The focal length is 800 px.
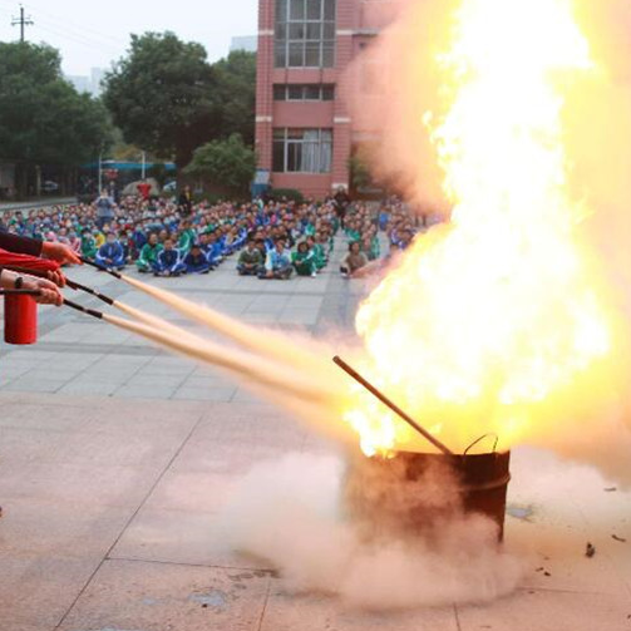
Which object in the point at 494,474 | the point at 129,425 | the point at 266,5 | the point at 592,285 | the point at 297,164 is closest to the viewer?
the point at 494,474

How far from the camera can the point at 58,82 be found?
43.0 m

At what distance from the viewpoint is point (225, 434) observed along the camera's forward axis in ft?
21.4

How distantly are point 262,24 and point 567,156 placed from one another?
25.9 m

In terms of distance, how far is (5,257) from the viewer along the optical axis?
5267 mm

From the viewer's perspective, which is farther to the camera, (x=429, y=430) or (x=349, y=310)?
(x=349, y=310)

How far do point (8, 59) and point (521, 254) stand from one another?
43371 millimetres

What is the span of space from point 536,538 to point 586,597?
64 centimetres

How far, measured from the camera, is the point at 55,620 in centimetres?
374

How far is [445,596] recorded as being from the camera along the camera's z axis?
3.98 meters

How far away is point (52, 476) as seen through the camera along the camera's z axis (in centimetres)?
548

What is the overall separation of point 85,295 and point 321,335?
4483 millimetres

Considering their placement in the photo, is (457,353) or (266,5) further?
(266,5)

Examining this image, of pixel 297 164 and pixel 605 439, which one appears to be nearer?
pixel 605 439

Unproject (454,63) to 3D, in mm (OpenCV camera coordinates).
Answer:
(810, -1467, 4610)

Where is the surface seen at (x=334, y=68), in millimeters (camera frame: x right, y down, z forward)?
(750, -9836, 31602)

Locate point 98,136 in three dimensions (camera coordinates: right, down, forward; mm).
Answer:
(-12637, -10451, 46508)

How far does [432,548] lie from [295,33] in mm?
28761

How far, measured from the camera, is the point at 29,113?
42.3 meters

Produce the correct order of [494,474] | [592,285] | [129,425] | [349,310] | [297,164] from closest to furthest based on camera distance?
[494,474], [592,285], [129,425], [349,310], [297,164]

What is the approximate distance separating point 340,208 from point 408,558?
22.7m

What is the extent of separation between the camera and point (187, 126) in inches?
1704

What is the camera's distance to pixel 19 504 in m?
5.01
